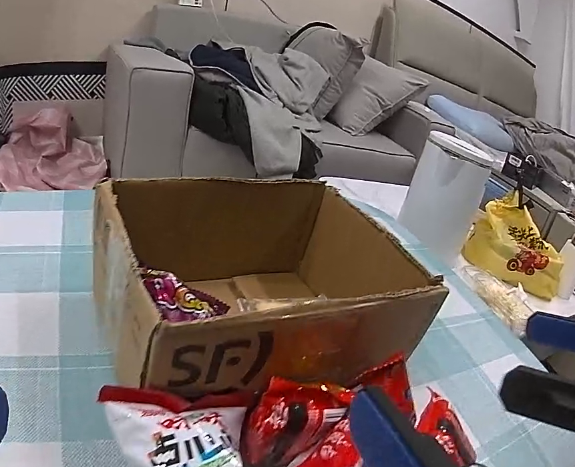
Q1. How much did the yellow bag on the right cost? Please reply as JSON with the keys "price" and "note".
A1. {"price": null, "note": "The photo can't show what the bag cost."}

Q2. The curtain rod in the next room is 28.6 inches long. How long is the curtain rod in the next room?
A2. The curtain rod in the next room is 28.6 inches long.

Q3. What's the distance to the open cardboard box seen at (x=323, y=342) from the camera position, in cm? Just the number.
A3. 24.0

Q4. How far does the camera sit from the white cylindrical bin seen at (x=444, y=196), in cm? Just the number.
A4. 78.6

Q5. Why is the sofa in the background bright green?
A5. It's grey, not green.

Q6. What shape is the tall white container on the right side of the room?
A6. Roughly cylindrical.

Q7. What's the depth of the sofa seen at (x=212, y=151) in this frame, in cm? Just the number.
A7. 138.7

